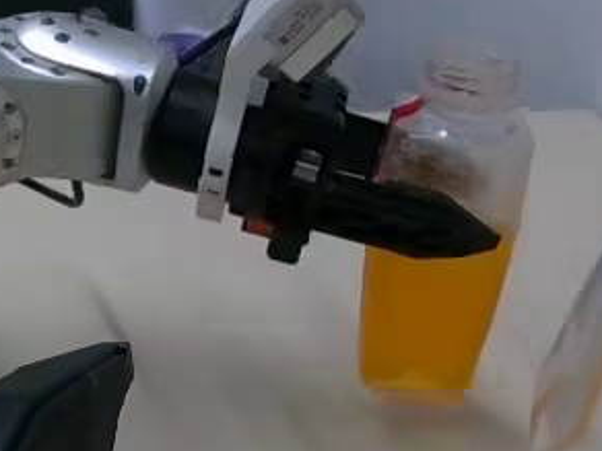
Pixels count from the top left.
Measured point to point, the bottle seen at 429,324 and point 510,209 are 0.063 meters apart.
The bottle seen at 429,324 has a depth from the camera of 0.363 meters.
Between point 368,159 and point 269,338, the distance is 0.145 meters.
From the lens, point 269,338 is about 0.437 meters away.
